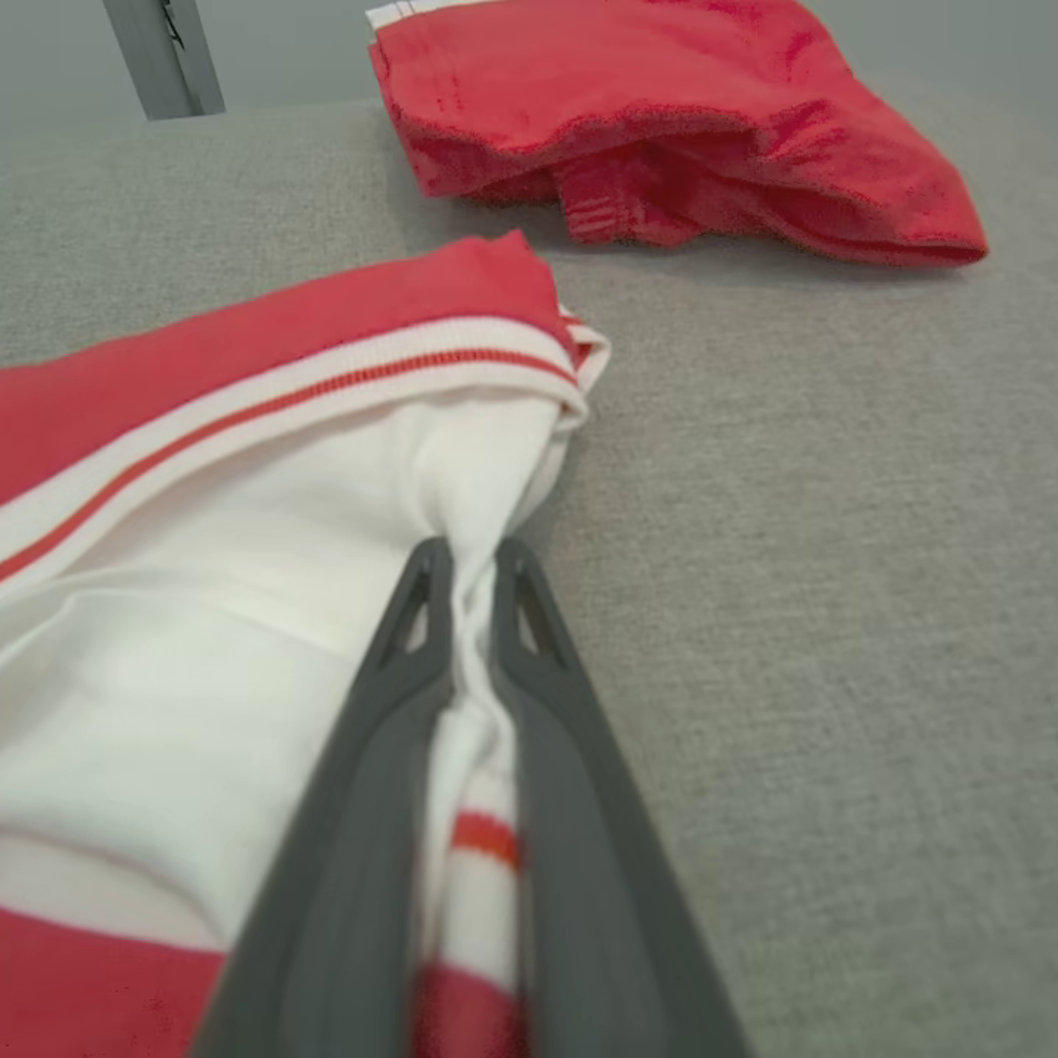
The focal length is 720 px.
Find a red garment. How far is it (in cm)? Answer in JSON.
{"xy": [669, 109], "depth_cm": 17.0}
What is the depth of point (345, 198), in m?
0.235
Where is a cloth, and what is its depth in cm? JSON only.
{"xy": [139, 525], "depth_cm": 12.7}
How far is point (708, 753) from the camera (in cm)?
12.1
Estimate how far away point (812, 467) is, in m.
0.157
